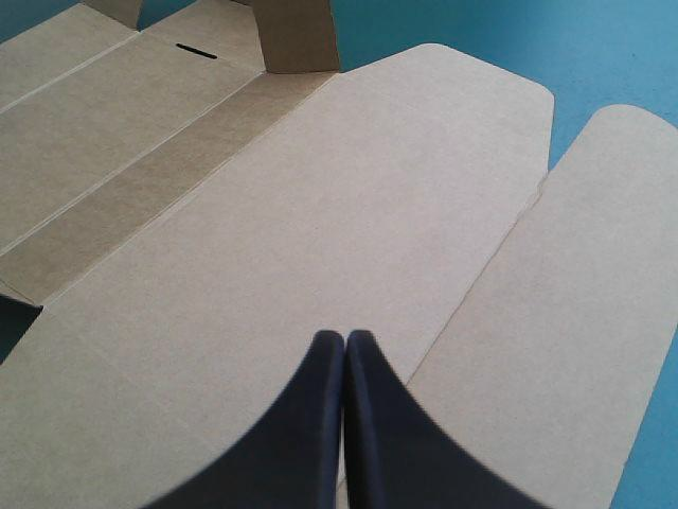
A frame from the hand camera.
The spot at pixel [373, 102] is less than 7.8 inches from camera, true? -> No.
The spot at pixel [338, 99] is less than 10 inches from camera, true? -> No.
The spot at pixel [542, 66] is less than 30 inches from camera, true? -> Yes.
The spot at pixel [556, 425] is less than 8 inches from camera, true? -> No.
